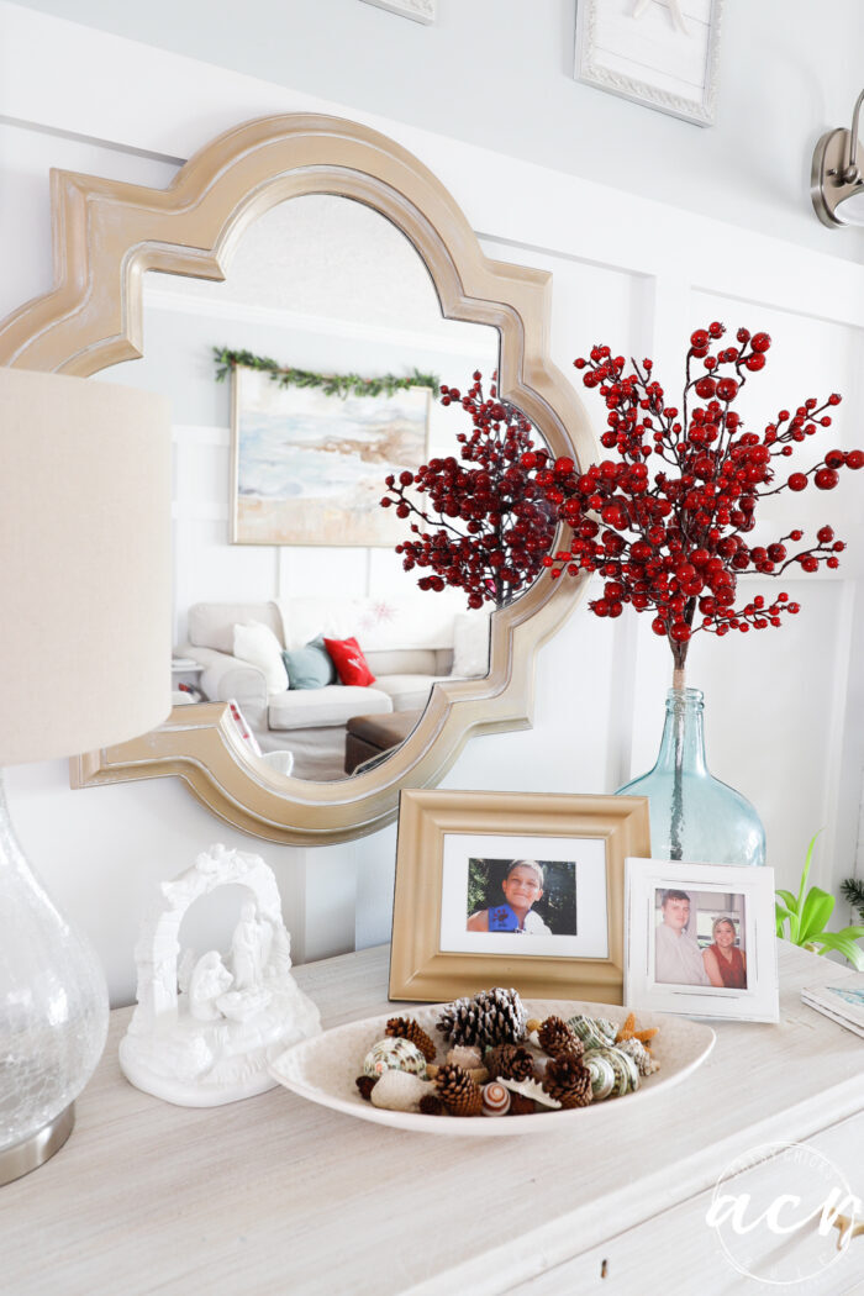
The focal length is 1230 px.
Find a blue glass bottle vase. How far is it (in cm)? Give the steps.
Pixel: (695, 796)
Endpoints: (665, 696), (721, 863)
Apparent size = √((721 − 665)² + (863 − 696)²) = 176 px
Physical size ≈ 20.7 cm
Distance from the camera = focal length × physical size ÷ apparent size = 1230 × 20.7 ÷ 176 = 144.7 cm
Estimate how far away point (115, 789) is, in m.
1.277
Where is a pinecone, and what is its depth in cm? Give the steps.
Pixel: (485, 1018)
Endpoints: (437, 1026), (526, 1012)
Apparent size = √((526 − 437)² + (1026 − 1012)²) = 90 px
Physical size ≈ 8.6 cm
Distance from the camera = focal length × physical size ÷ apparent size = 1230 × 8.6 ÷ 90 = 117.5 cm
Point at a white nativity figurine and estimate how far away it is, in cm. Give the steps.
Pixel: (214, 992)
Endpoints: (193, 1105), (240, 853)
Apparent size = √((240 − 193)² + (1105 − 853)²) = 256 px
Physical size ≈ 23.7 cm
Distance from the camera = focal length × physical size ÷ apparent size = 1230 × 23.7 ÷ 256 = 113.9 cm
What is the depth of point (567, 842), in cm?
134.5
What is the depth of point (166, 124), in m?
1.219
